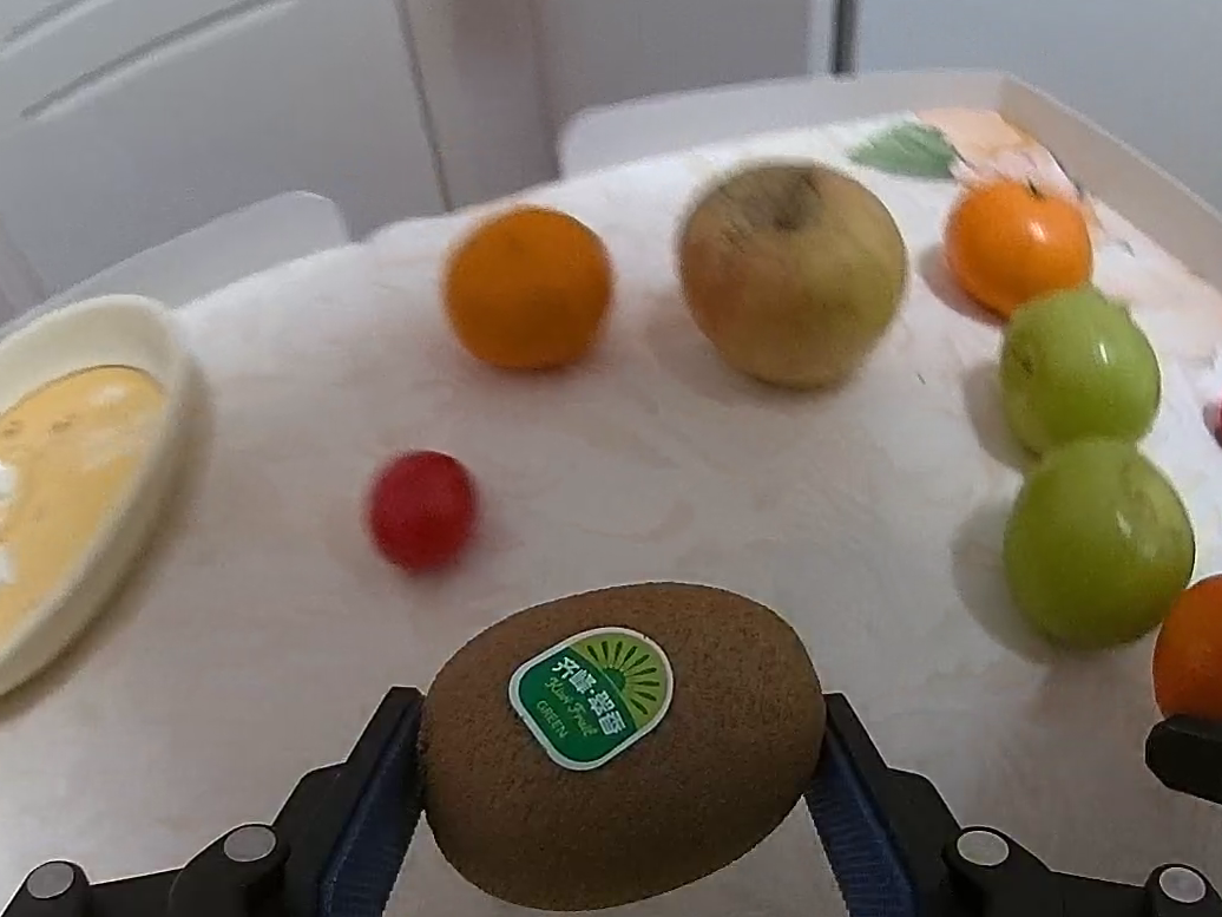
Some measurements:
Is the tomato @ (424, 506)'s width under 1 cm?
no
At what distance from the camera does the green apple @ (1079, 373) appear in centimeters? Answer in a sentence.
It's roughly 17.0 cm from the lens.
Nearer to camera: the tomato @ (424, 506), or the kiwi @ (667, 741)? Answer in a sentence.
The kiwi is closer to the camera.
